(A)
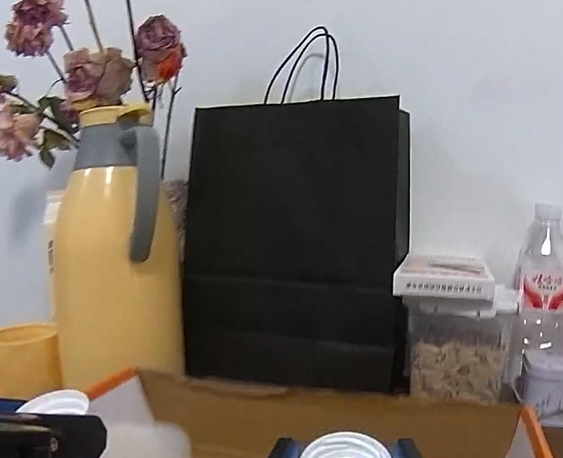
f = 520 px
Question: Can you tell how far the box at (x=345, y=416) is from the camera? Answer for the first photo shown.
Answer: Judging by eye, the box at (x=345, y=416) is 0.375 m from the camera.

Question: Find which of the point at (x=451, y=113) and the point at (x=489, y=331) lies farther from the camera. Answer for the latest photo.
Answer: Of the point at (x=451, y=113) and the point at (x=489, y=331), the one with the larger depth is the point at (x=451, y=113).

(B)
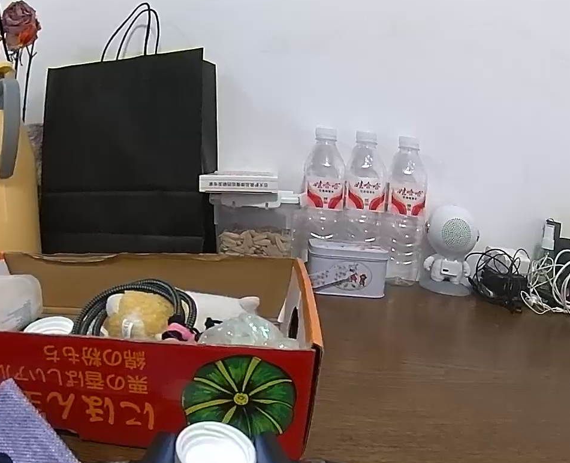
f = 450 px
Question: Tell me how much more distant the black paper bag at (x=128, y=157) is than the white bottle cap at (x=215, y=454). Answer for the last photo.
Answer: Taking the white bottle cap at (x=215, y=454) as the reference, the black paper bag at (x=128, y=157) is farther away by 0.473 m.

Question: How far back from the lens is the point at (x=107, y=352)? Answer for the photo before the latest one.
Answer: Along the camera's viewing axis, the point at (x=107, y=352) is 0.485 m out.

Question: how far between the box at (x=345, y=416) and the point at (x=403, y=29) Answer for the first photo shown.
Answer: The point at (x=403, y=29) lies at a distance from the box at (x=345, y=416) of about 0.485 m.

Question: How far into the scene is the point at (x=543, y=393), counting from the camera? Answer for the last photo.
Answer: The point at (x=543, y=393) sits 0.331 m from the camera.

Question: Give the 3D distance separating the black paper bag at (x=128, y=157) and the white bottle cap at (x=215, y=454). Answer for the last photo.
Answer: Straight-line distance, the black paper bag at (x=128, y=157) to the white bottle cap at (x=215, y=454): 0.540 m.

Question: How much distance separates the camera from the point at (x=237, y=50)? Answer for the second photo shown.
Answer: Judging by eye, the point at (x=237, y=50) is 0.678 m from the camera.

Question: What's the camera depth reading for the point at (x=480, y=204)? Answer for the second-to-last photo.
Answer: The z-distance from the camera to the point at (x=480, y=204) is 0.603 m.

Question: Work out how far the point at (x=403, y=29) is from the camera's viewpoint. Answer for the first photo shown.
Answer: The estimated depth of the point at (x=403, y=29) from the camera is 0.627 m.

